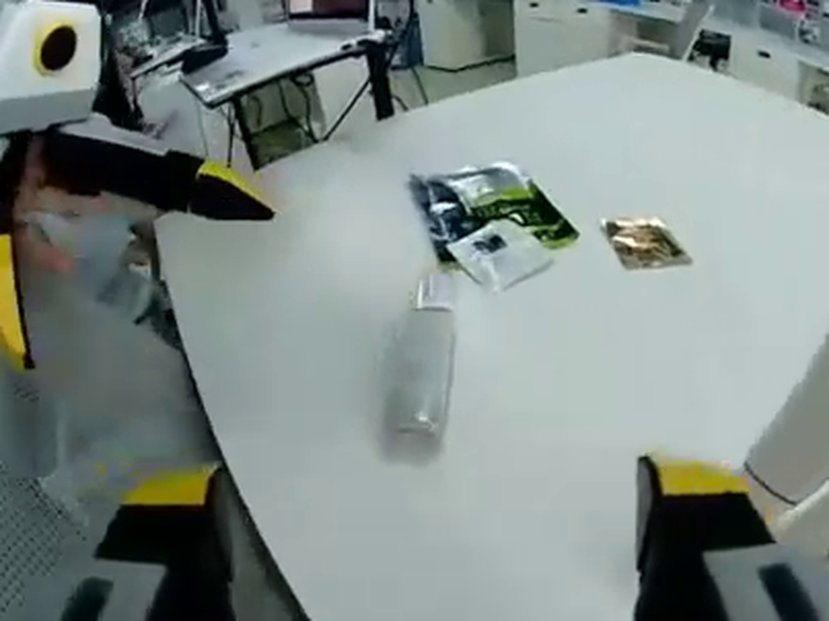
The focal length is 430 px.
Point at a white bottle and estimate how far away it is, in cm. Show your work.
Pixel: (420, 373)
Edge pixels: (392, 354), (452, 360)
Span in pixels = sqrt((452 - 392)**2 + (360 - 354)**2) = 60 px
True span ~ 3.3 cm
Depth = focal length * true span / span in pixels = 430 * 3.3 / 60 = 23.6 cm
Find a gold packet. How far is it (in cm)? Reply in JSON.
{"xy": [644, 243], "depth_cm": 32.9}
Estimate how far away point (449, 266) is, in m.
0.334
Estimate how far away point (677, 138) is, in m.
0.496
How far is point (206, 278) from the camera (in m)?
0.355
